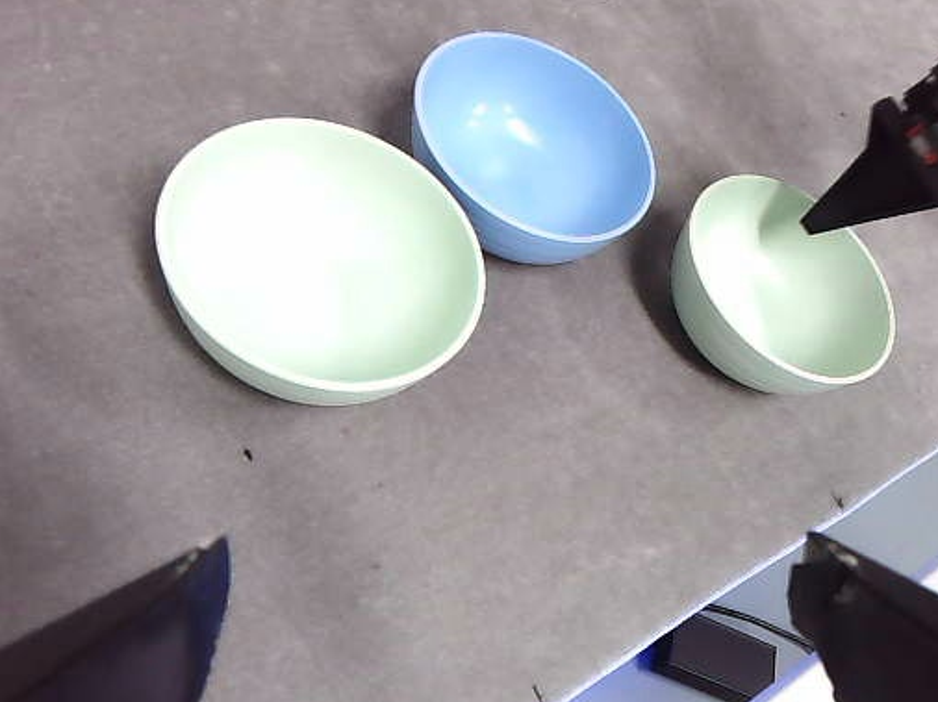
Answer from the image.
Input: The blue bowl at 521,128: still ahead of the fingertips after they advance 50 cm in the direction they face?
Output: no
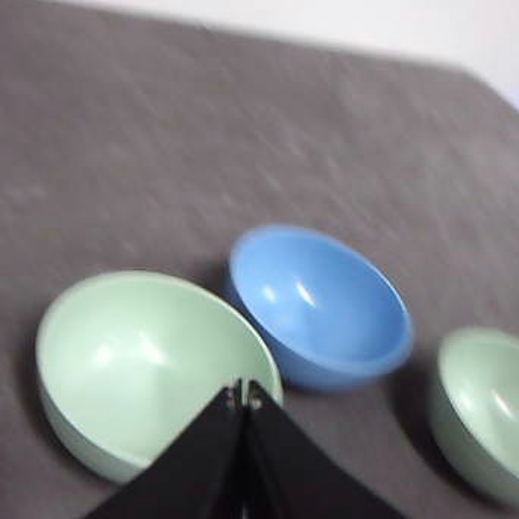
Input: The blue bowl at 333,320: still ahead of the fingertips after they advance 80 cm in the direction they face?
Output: no
